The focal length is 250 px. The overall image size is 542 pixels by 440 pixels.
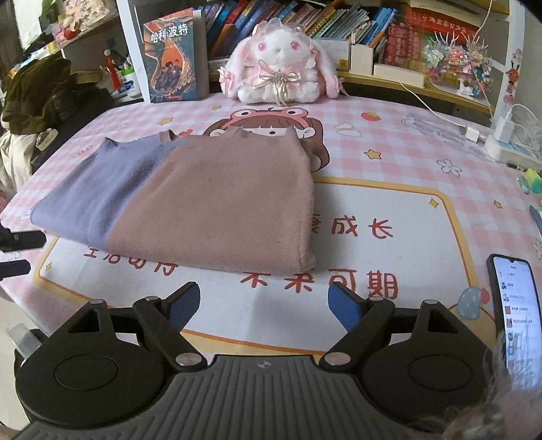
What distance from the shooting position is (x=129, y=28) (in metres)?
0.42

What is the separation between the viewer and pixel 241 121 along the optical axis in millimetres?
411

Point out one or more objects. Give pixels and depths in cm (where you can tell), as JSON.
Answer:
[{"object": "book", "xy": [173, 61], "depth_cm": 47.2}, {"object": "pink checked table mat", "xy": [390, 217], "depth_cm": 23.7}, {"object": "phone", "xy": [515, 305]}, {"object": "plush rabbit", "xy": [281, 74], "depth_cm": 40.0}, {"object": "folded two-tone garment", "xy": [190, 200], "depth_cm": 24.9}]

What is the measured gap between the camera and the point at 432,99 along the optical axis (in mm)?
434

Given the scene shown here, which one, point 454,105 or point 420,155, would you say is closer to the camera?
point 420,155

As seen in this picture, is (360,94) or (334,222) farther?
(360,94)

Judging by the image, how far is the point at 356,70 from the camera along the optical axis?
464 millimetres

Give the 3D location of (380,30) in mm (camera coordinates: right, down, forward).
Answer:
(270, -441, 397)

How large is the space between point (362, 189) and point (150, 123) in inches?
17.37

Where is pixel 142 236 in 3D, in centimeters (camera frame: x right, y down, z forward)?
(-11.5, 1.0, 22.7)

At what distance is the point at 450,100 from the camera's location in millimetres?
404

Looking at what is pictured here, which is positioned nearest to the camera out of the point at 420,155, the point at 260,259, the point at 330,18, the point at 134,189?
the point at 260,259

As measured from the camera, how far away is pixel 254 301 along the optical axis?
0.19 metres

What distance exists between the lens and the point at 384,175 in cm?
28.1

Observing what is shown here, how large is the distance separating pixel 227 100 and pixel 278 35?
0.18 m

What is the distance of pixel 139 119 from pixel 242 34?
32.6cm

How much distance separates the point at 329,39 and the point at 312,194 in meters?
0.46

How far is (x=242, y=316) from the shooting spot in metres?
0.18
